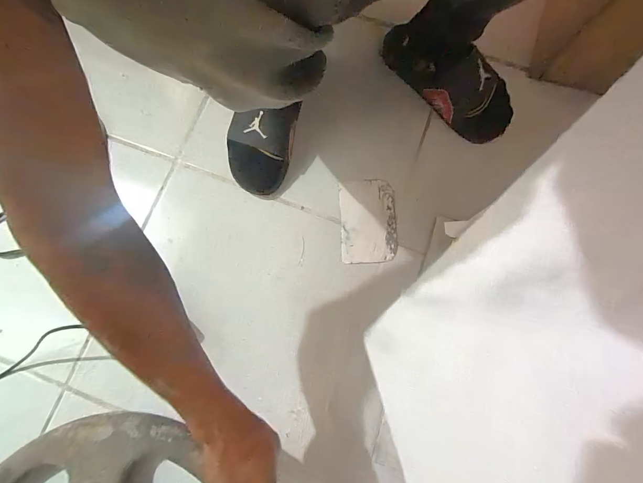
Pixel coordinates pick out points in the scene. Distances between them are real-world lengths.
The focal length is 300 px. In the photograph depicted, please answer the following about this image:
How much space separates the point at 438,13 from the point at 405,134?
0.584ft

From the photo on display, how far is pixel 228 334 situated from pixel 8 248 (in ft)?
1.302

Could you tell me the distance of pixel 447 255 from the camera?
0.969 ft

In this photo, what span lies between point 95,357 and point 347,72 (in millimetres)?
642

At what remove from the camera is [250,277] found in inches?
19.84

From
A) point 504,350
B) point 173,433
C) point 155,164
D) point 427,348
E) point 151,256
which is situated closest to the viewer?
point 504,350

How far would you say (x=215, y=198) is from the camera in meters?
0.530

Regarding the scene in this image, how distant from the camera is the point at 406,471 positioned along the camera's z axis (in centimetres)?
32.0

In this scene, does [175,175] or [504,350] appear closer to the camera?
[504,350]

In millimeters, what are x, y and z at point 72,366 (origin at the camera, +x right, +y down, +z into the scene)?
(-391, 196, 473)

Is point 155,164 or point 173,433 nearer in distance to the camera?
point 173,433

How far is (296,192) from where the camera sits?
571 mm

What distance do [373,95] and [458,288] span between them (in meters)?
0.401

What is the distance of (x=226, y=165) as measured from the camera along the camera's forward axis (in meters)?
0.527

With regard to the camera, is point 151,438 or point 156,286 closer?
point 156,286

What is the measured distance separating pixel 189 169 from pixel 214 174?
48 millimetres

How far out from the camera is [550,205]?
215 millimetres

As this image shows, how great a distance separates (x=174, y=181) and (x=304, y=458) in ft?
1.641

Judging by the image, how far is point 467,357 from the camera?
28.2cm

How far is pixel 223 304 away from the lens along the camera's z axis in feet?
1.614

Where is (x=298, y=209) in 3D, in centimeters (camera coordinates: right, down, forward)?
(-4.1, -5.6, 52.3)

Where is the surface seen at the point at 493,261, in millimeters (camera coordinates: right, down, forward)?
(150, 17, 263)

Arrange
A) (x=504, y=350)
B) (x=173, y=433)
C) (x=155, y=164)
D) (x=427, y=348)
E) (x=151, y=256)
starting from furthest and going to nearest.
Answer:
(x=155, y=164) > (x=173, y=433) > (x=427, y=348) > (x=151, y=256) > (x=504, y=350)
